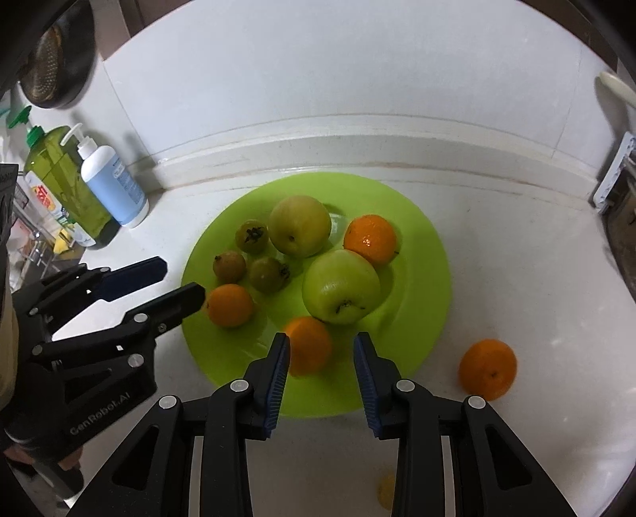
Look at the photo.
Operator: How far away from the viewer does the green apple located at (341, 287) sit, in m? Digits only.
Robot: 0.140
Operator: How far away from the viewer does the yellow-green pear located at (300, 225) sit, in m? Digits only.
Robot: 0.173
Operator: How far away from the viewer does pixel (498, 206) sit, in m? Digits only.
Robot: 0.216
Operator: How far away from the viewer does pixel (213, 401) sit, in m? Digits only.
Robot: 0.068
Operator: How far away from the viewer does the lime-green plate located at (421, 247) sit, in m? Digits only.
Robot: 0.182
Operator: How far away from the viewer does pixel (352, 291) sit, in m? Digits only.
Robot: 0.139
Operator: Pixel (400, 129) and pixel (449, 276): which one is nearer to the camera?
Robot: pixel (449, 276)
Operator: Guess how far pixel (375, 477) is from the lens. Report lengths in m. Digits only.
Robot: 0.117
